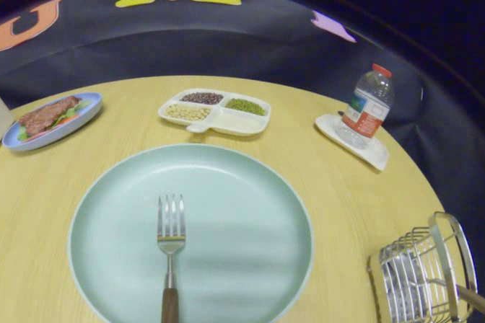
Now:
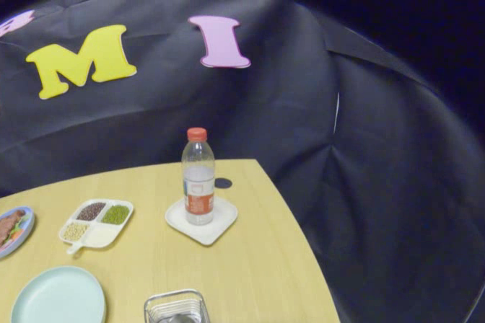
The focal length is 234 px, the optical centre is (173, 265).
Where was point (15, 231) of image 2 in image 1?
[67, 116]
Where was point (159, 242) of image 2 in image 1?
[320, 150]
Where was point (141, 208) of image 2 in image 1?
[275, 111]
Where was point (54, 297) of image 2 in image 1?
[175, 193]
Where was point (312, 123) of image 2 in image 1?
[399, 100]
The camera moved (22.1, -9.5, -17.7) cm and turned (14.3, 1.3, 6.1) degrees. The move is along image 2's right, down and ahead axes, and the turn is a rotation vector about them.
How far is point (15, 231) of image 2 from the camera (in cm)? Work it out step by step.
Same point in image 1: (67, 116)
Lens distortion: too large to triangulate
Depth ≈ 54.4 cm
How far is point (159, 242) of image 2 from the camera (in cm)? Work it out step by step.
Same point in image 1: (320, 150)
Lens distortion: too large to triangulate
Depth ≈ 47.5 cm
